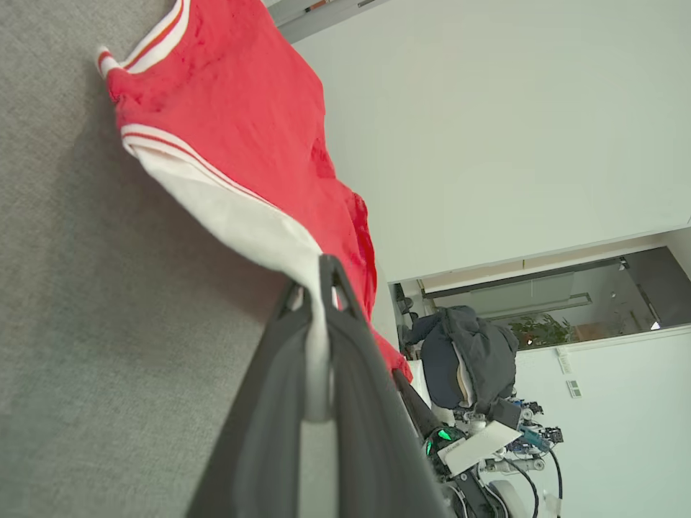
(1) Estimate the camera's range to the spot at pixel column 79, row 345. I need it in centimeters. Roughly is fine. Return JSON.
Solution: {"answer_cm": 14}
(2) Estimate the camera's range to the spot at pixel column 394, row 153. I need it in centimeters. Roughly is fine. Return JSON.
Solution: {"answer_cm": 88}
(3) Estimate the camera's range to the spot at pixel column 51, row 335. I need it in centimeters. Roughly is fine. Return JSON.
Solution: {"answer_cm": 13}
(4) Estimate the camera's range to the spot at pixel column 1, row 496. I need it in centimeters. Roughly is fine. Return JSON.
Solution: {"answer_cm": 11}
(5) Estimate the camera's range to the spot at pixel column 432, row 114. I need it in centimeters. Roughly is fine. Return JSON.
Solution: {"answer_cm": 80}
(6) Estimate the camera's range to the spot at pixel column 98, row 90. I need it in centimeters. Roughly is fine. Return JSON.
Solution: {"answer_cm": 16}
